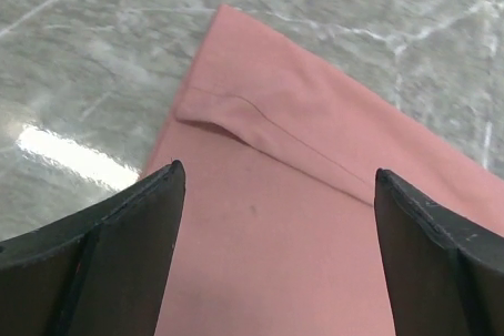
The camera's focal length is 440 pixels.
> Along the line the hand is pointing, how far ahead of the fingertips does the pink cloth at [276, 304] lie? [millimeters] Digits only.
27
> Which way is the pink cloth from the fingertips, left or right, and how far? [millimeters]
9 to the left
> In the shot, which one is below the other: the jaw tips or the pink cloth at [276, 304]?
the pink cloth at [276, 304]
